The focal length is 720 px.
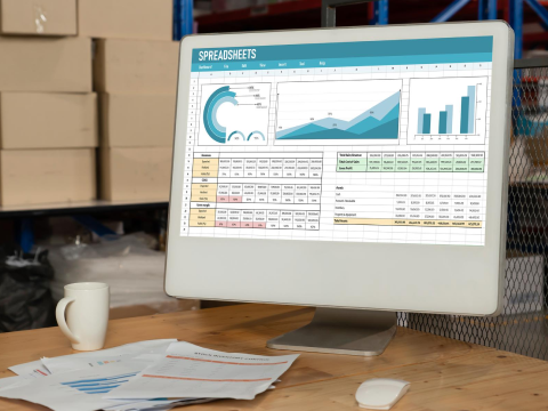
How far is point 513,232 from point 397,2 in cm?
279

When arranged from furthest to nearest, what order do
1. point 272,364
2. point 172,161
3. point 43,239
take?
point 43,239 > point 172,161 > point 272,364

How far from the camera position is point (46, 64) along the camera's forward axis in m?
2.48

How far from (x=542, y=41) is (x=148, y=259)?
3183 millimetres

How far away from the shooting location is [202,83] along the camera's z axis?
1066 millimetres

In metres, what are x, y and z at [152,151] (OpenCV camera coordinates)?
(-0.46, -0.20, 2.72)

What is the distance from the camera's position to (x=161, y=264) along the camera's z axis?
256 cm

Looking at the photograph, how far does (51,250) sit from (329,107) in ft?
6.06

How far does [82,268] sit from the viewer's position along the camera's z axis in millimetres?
2451

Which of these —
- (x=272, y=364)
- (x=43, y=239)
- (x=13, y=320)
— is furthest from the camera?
(x=43, y=239)

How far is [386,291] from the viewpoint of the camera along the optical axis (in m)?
0.97

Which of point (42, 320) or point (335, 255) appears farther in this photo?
point (42, 320)

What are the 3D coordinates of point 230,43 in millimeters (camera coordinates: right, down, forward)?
(-65, -238, 1064)

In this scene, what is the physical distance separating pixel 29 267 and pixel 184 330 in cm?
142

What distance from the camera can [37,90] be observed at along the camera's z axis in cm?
247

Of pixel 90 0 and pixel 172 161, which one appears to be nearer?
pixel 172 161

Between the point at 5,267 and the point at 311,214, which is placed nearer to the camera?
the point at 311,214

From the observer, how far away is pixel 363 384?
2.66 ft

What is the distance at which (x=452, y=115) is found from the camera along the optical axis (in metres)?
0.97

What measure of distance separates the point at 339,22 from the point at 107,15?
196 centimetres

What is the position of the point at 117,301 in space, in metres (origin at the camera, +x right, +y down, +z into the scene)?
(-0.53, 0.32, 2.43)

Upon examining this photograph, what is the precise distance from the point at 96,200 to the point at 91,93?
15.6 inches

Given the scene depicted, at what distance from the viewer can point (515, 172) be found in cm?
124
